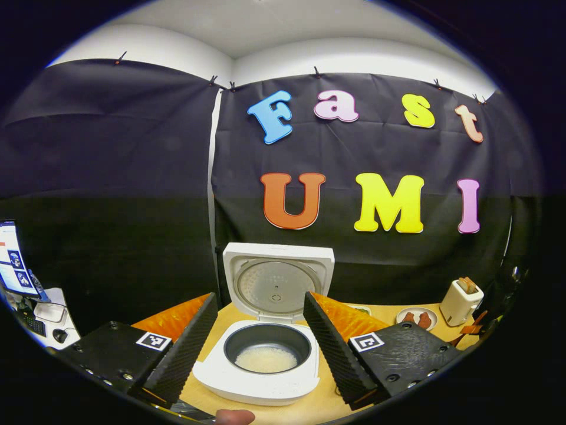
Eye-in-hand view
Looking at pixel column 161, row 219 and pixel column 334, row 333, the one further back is pixel column 161, row 219.
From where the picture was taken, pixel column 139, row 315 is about 581 millimetres away.
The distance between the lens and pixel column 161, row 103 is 621 millimetres.
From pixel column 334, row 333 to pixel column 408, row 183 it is 847 millimetres.
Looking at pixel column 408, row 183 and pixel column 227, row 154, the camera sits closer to pixel column 408, row 183.
